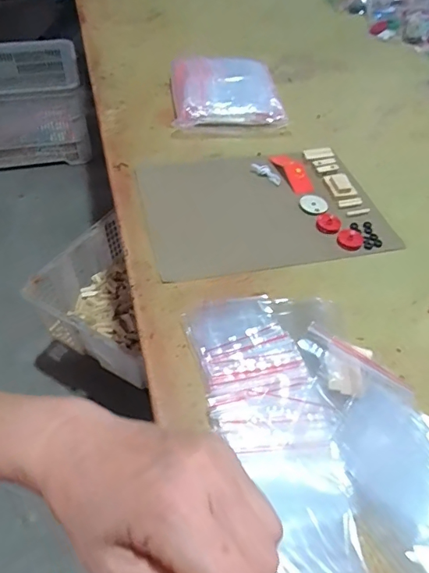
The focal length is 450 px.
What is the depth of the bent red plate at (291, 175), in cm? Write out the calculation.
Endpoints: (280, 155), (309, 193)
True span ≈ 6.4 cm
Span in pixels = √((309 − 280)² + (193 − 155)²) = 48 px
Depth = focal length × true span ÷ span in pixels = 450 × 6.4 ÷ 48 = 60.0 cm
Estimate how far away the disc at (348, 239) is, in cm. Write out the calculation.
Endpoints: (336, 239), (363, 239)
True span ≈ 3.1 cm
Span in pixels = 363 − 336 = 27 px
Depth = focal length × true span ÷ span in pixels = 450 × 3.1 ÷ 27 = 51.7 cm
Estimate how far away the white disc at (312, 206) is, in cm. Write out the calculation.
Endpoints: (299, 204), (328, 205)
True span ≈ 3.6 cm
Span in pixels = √((328 − 299)² + (205 − 204)²) = 29 px
Depth = focal length × true span ÷ span in pixels = 450 × 3.6 ÷ 29 = 55.9 cm
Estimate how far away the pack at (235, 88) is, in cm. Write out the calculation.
Endpoints: (171, 92), (276, 91)
True span ≈ 16.6 cm
Span in pixels = √((276 − 171)² + (92 − 91)²) = 105 px
Depth = focal length × true span ÷ span in pixels = 450 × 16.6 ÷ 105 = 71.1 cm
